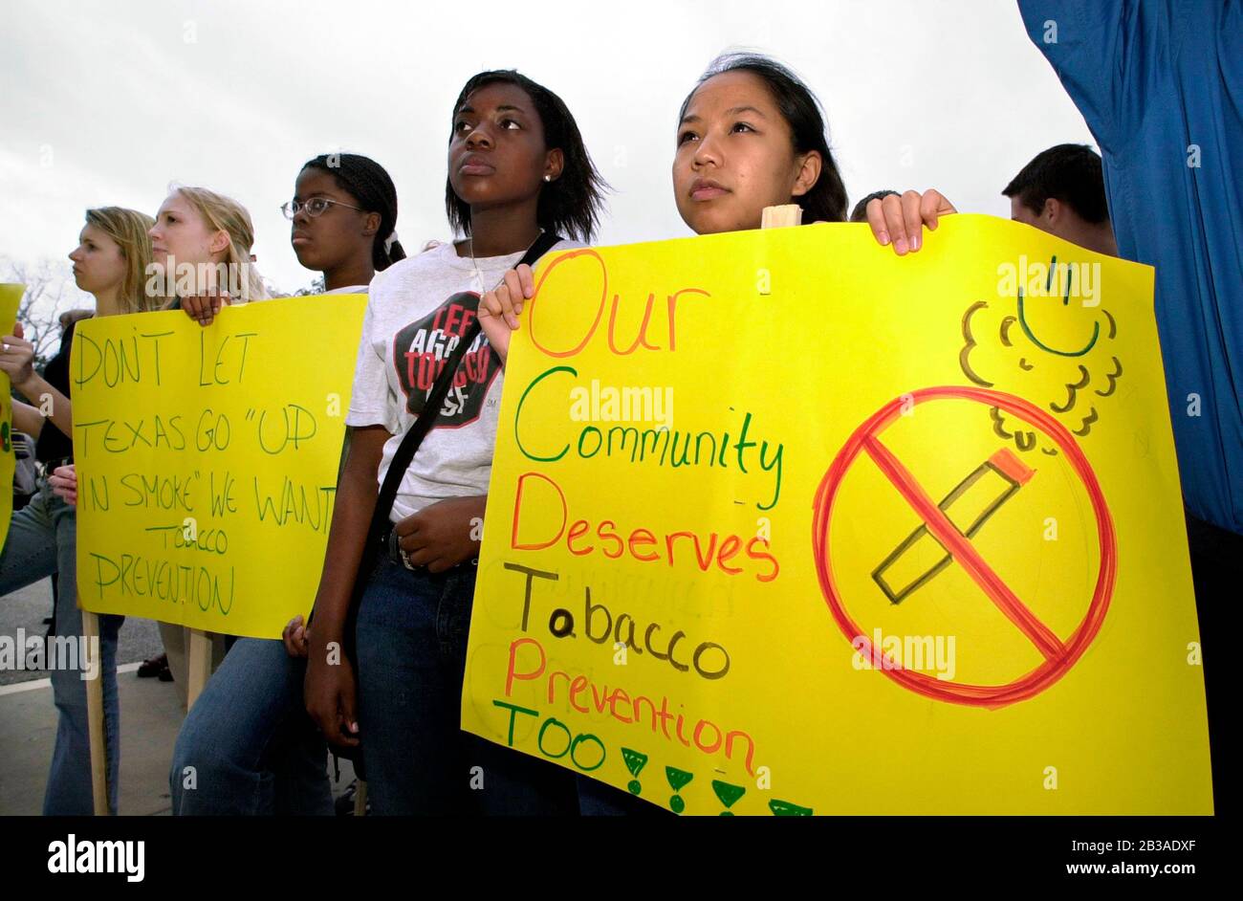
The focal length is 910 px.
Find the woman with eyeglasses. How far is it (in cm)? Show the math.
Pixel: (269, 675)
Edges: (239, 809), (359, 158)
Size in the image = sqrt((359 - 239)^2 + (809 - 158)^2) = 662 px
Physical size ≈ 100.4 cm
Depth = focal length * physical size / size in the image = 910 * 100.4 / 662 = 138.0 cm
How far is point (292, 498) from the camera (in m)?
1.487
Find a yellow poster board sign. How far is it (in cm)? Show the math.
Pixel: (841, 532)
Edges: (493, 489), (1189, 576)
Size in the image = sqrt((1189 - 493)^2 + (576 - 489)^2) = 701 px
Physical size ≈ 69.6 cm
Depth = focal length * physical size / size in the image = 910 * 69.6 / 701 = 90.4 cm
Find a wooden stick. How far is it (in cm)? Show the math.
Pixel: (96, 713)
Edges: (88, 610), (100, 814)
Size in the image = sqrt((100 - 88)^2 + (814 - 610)^2) = 204 px
Physical size ≈ 37.2 cm
Depth = focal length * physical size / size in the image = 910 * 37.2 / 204 = 165.9 cm
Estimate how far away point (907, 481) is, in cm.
88.8
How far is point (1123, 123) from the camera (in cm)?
102.4
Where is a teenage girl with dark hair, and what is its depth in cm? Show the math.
Pixel: (733, 191)
Edges: (584, 813), (790, 74)
Size in the image = sqrt((790 - 584)^2 + (813 - 74)^2) = 767 px
Physical size ≈ 95.3 cm
Depth = focal length * physical size / size in the image = 910 * 95.3 / 767 = 113.1 cm
